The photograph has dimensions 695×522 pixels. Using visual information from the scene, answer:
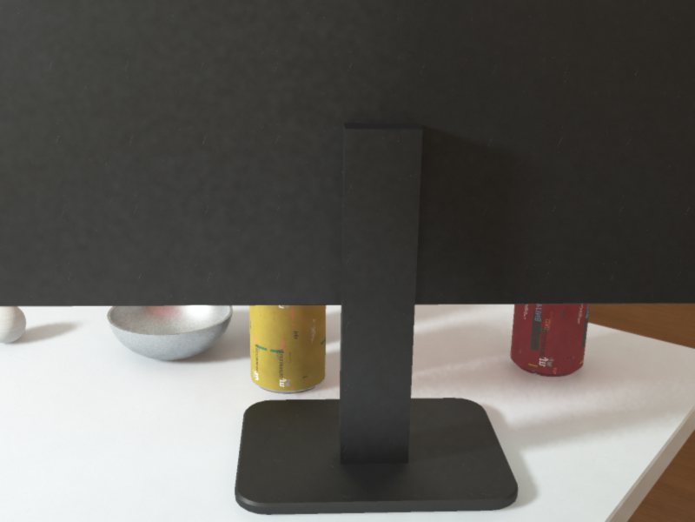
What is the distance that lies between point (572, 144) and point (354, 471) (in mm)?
304

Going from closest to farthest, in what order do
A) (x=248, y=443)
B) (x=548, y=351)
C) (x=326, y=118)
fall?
(x=326, y=118) < (x=248, y=443) < (x=548, y=351)

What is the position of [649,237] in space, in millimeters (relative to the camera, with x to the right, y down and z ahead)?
(237, -19, 680)

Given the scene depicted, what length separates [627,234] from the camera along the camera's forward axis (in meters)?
0.678

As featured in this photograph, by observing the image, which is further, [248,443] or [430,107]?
[248,443]

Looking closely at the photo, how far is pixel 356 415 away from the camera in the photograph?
685 mm

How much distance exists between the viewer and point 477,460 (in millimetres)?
706

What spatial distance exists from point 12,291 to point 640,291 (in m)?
0.492

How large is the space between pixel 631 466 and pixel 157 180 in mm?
448

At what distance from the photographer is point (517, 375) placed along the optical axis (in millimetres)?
883

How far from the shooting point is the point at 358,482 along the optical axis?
0.673 metres

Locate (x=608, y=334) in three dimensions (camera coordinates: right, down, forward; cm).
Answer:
(29.8, 8.4, 98.9)

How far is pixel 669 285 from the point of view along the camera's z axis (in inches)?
27.32

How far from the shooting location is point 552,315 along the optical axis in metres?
0.854

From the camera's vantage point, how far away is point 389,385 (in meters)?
0.678

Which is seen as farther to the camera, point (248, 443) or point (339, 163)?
point (248, 443)

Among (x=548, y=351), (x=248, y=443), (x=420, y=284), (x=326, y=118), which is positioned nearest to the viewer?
(x=326, y=118)

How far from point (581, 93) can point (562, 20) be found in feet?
0.181

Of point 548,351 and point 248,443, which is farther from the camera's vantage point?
point 548,351

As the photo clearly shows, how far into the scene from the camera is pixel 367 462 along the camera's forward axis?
0.699 metres

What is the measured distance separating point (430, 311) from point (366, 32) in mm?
490

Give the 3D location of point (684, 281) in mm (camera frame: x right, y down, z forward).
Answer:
(269, 16, 694)

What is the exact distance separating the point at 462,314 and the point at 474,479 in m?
0.378
